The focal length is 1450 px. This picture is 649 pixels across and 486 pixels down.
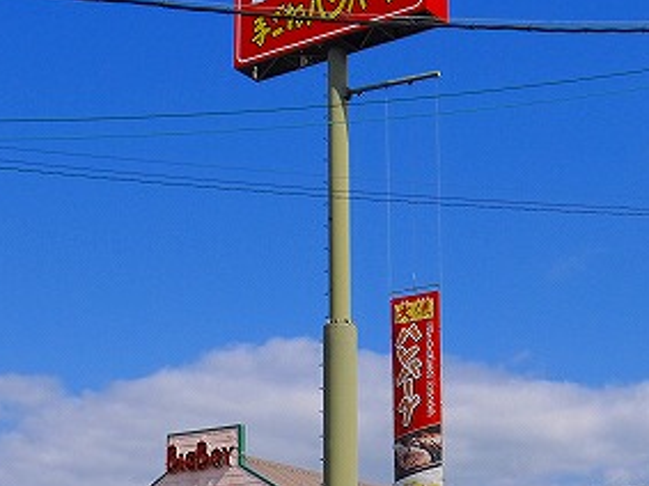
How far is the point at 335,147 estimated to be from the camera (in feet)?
87.0

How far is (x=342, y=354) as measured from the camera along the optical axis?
25.5 meters

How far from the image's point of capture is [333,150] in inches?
1044

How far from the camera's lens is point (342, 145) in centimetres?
2660

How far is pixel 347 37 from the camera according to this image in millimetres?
27864

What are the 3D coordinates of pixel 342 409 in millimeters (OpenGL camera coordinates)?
(322, -2917, -25275)

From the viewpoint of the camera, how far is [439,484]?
955 inches

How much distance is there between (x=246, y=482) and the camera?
104ft

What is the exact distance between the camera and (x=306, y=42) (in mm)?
28204

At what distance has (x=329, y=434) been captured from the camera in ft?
82.9
